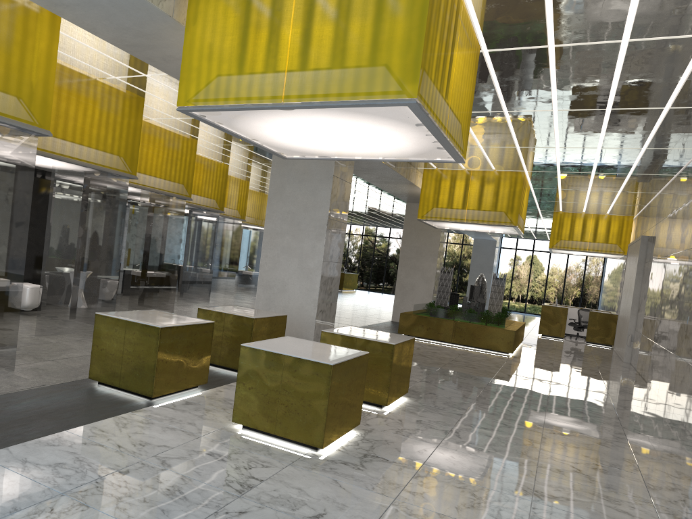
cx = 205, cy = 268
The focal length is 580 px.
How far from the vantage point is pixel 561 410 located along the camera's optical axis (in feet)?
37.1

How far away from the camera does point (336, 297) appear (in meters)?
14.5

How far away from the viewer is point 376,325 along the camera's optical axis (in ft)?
76.6

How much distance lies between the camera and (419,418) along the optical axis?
30.9ft

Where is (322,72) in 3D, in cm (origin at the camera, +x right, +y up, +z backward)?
(133, 222, -654)

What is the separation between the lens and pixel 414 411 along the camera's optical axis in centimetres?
983

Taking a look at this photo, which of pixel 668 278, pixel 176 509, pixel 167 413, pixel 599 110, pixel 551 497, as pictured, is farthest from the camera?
pixel 668 278

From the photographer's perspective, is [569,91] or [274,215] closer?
[569,91]

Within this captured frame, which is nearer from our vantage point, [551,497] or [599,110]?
[551,497]

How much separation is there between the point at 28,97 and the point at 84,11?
172cm

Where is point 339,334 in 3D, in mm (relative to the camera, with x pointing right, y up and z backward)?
(2321, -1146, -10030)

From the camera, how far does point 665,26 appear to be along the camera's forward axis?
7.44 m

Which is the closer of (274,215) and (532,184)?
(274,215)

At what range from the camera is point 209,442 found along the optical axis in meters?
7.07

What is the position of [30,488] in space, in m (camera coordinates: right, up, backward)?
(-1.62, -2.02, -5.28)

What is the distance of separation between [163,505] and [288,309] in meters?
9.00

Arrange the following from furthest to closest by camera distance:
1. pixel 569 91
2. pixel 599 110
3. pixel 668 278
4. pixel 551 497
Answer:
pixel 668 278 → pixel 599 110 → pixel 569 91 → pixel 551 497

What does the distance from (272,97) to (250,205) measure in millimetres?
26295

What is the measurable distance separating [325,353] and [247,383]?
3.66 ft

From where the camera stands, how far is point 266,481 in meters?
6.09

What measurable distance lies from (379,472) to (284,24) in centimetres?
538

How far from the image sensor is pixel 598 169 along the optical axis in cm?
1667

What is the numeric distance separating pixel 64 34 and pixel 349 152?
5576mm
